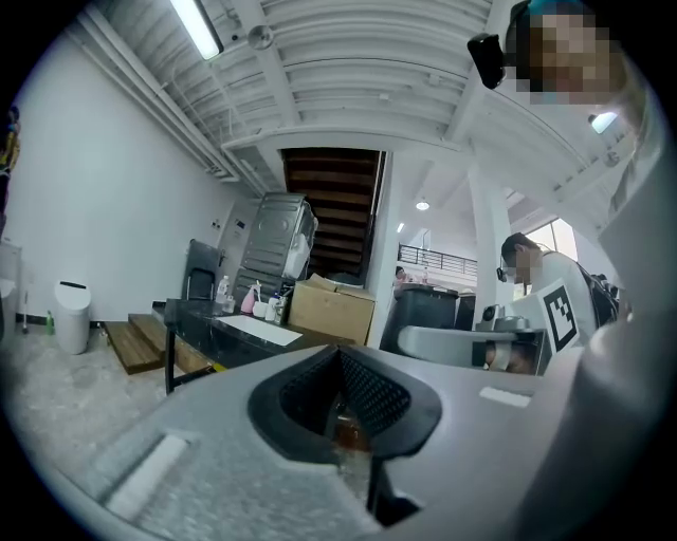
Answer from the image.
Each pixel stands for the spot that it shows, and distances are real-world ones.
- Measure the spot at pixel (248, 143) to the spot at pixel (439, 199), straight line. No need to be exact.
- 9 ft.
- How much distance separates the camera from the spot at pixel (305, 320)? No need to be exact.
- 3 ft.
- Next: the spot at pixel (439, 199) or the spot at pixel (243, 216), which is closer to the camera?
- The spot at pixel (439, 199).
